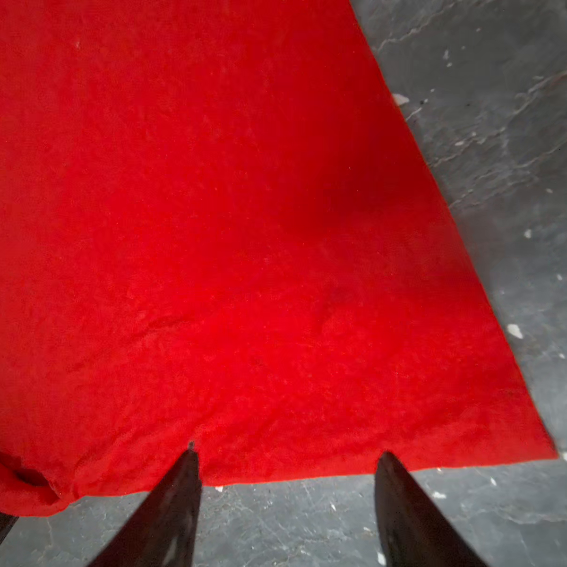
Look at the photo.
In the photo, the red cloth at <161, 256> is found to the left of the gripper.
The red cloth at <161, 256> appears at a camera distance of 205 mm.
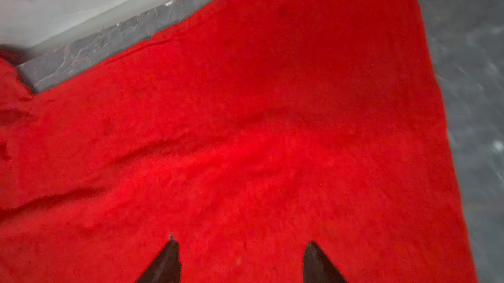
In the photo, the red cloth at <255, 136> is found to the right of the gripper.
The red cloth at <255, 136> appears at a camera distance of 184 mm.
